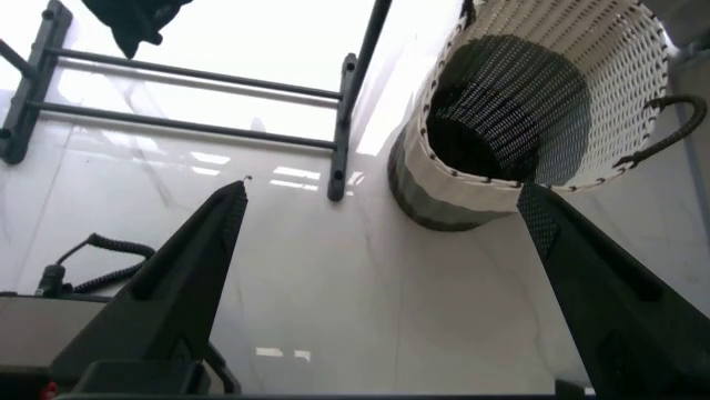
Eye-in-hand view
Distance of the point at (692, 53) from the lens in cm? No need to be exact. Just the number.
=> 119
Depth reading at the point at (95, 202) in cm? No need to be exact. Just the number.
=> 78
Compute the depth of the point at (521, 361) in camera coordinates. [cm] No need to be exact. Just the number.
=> 89
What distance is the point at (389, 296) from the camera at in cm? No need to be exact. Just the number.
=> 86
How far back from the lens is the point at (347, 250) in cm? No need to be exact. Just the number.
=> 87
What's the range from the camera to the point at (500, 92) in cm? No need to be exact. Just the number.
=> 88
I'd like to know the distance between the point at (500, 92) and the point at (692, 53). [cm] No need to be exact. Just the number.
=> 87
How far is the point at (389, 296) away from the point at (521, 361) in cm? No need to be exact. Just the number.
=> 37
